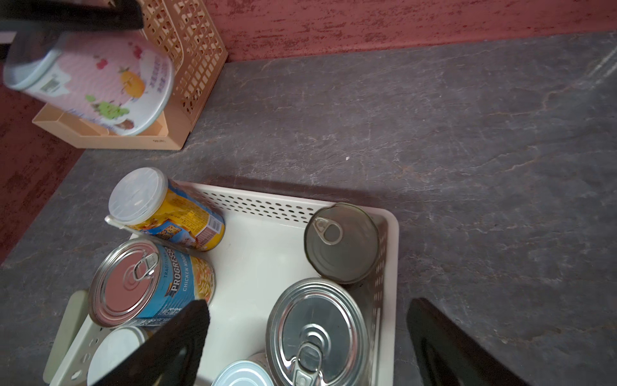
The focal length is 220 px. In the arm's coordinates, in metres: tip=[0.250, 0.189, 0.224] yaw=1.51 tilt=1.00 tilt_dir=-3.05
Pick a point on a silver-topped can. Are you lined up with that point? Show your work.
Silver-topped can: pixel (318, 343)
Spot straight below the gripper: (332, 317)
Offset right in the image ≈ -0.013 m
Offset up in the image ≈ -0.018 m
Image right, in the arm's axes = (cos(yaw), sin(yaw)) = (cos(1.51), sin(1.51)) = (0.061, 0.998)
Image up, in the arm's axes = (-sin(yaw), cos(yaw)) = (-0.998, 0.061)
Move = offset right × image right + offset up × image up = -0.013 × (0.061, 0.998) + (-0.018) × (-0.998, 0.061) = (0.017, -0.014) m
Goal = tip + move = (0.250, 0.189) + (0.017, -0.014) = (0.267, 0.175) m
Length of the move = √(0.017² + (-0.014)²) = 0.022 m
Lined up (within 0.02 m)? 0.022 ≥ 0.02, so no
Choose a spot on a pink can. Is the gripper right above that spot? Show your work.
Pink can: pixel (103, 75)
Spot straight below the gripper: (332, 317)
Offset right in the image ≈ -0.123 m
Offset up in the image ≈ 0.123 m
Image right, in the arm's axes = (cos(yaw), sin(yaw)) = (cos(1.51), sin(1.51)) = (0.061, 0.998)
Image up, in the arm's axes = (-sin(yaw), cos(yaw)) = (-0.998, 0.061)
Move = offset right × image right + offset up × image up = -0.123 × (0.061, 0.998) + 0.123 × (-0.998, 0.061) = (-0.130, -0.115) m
Goal = tip + move = (0.250, 0.189) + (-0.130, -0.115) = (0.120, 0.074) m
Length of the move = √((-0.130)² + (-0.115)²) = 0.174 m
Lined up (within 0.02 m)? 0.174 ≥ 0.02, so no
